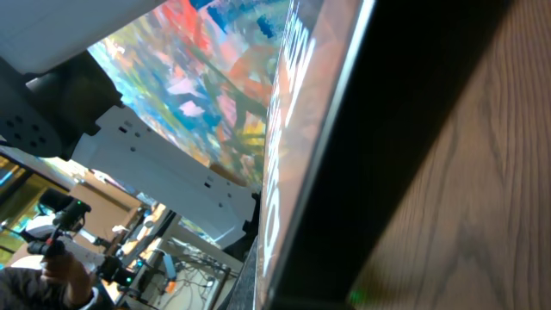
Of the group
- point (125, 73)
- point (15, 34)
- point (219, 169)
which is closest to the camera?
point (15, 34)

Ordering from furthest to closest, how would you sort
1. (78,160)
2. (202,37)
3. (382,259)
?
(202,37)
(382,259)
(78,160)

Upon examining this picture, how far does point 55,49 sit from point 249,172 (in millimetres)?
1346

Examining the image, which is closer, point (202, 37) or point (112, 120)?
point (112, 120)

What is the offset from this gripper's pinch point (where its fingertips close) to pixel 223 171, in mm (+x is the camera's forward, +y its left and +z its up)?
(1591, 298, -74)

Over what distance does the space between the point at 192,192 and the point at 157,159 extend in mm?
50

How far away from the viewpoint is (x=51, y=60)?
0.744 feet

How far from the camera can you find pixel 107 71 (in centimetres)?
135.6

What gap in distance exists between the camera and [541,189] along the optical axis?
0.267 metres

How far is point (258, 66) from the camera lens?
3.044 ft

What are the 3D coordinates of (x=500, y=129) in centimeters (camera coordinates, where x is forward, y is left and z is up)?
(33.7, -27.8, 2.9)

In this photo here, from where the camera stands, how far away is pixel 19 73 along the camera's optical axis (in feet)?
0.766

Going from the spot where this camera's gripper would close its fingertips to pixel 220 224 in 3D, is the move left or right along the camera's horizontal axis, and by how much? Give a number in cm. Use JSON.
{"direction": "left", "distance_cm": 5.9}

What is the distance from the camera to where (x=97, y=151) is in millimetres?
268

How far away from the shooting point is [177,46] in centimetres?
100.4

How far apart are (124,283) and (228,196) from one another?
1.222 meters

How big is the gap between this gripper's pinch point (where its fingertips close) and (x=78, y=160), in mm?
255

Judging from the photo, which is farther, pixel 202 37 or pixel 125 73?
pixel 125 73

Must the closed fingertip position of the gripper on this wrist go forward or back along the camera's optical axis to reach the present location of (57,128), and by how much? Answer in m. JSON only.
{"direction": "forward", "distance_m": 0.149}

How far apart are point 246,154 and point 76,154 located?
3.775 feet

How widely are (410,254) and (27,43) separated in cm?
42.1

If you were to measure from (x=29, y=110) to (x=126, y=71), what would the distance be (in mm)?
1192

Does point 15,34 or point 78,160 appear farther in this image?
point 78,160

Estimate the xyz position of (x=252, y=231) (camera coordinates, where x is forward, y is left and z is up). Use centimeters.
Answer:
(32.4, 2.3, -9.0)

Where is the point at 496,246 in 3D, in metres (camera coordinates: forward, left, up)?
(0.268, -0.217, -0.090)

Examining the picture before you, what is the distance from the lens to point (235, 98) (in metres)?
1.107

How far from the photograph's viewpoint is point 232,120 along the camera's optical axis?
1238 millimetres
